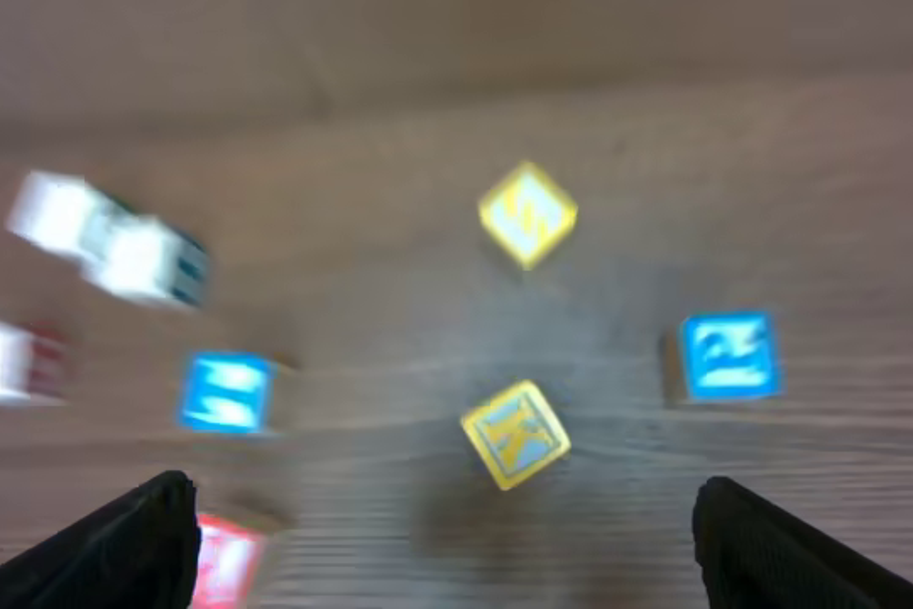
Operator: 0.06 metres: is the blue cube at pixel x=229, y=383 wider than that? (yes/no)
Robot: no
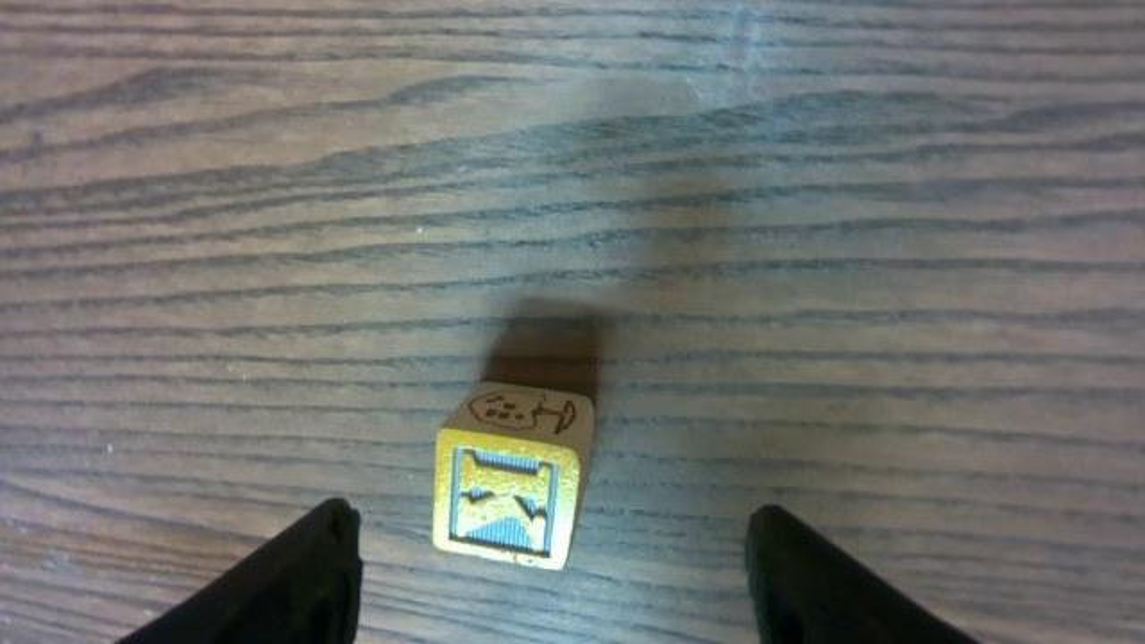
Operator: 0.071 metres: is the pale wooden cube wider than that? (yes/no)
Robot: no
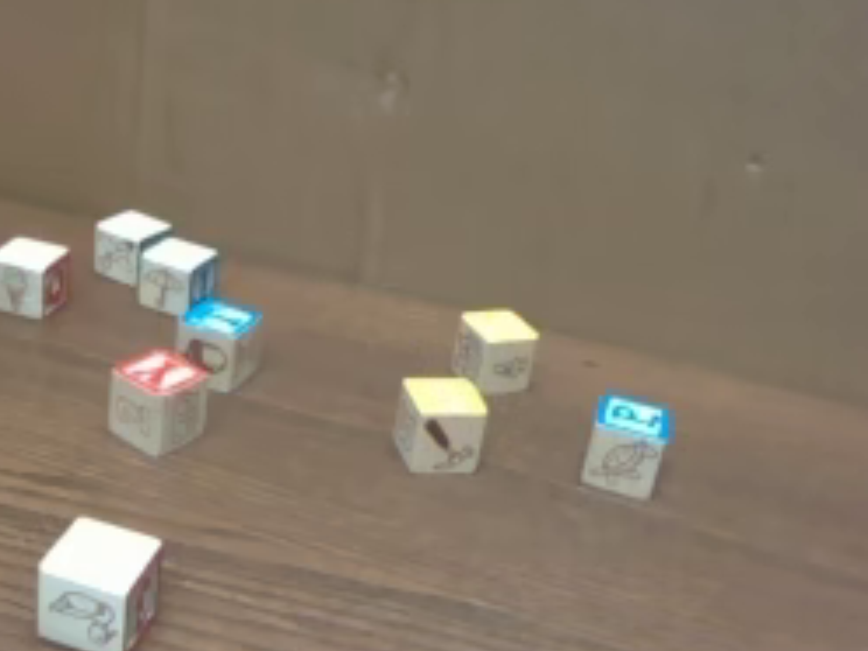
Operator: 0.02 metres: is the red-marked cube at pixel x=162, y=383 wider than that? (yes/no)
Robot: yes
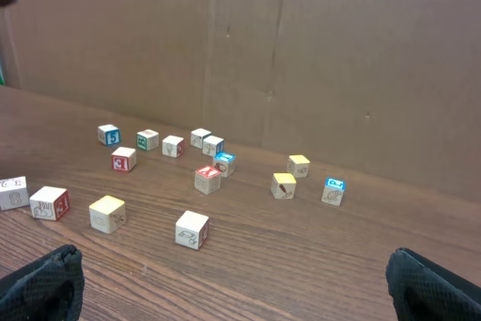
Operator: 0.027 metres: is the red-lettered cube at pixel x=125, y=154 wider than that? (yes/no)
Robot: yes
